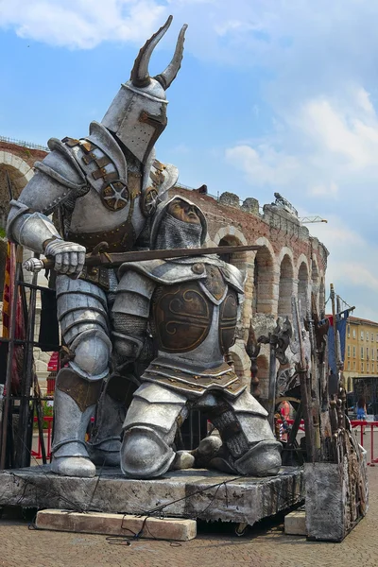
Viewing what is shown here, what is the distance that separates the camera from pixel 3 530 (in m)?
4.81

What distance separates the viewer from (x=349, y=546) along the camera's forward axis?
174 inches

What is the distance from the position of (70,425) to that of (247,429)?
1210mm

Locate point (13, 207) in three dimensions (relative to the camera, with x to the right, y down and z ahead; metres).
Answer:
(-1.24, -0.54, 5.46)

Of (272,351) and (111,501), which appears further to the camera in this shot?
(272,351)

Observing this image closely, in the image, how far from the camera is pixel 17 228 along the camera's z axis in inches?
212

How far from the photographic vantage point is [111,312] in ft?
18.0

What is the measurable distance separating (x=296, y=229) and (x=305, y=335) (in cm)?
2220

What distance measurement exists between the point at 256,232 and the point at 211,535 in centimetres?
1991

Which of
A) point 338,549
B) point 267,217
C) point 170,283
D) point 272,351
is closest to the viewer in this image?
point 338,549

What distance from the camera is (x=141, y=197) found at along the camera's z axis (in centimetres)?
584

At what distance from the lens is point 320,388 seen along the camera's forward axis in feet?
19.1

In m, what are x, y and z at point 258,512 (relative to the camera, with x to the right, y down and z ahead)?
(0.42, 1.37, 4.61)

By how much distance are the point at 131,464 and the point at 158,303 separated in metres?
1.12

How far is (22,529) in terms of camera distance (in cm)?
483

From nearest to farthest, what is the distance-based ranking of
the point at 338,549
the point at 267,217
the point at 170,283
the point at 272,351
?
the point at 338,549 → the point at 170,283 → the point at 272,351 → the point at 267,217

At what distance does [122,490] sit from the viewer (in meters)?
4.82

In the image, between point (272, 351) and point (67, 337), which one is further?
point (272, 351)

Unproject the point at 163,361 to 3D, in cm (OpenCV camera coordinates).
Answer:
(-17, 54, 530)

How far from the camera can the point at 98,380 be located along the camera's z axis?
532cm

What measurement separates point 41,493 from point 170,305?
59.5 inches

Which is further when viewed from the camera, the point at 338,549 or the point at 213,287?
the point at 213,287

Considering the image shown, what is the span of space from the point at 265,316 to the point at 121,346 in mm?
18346
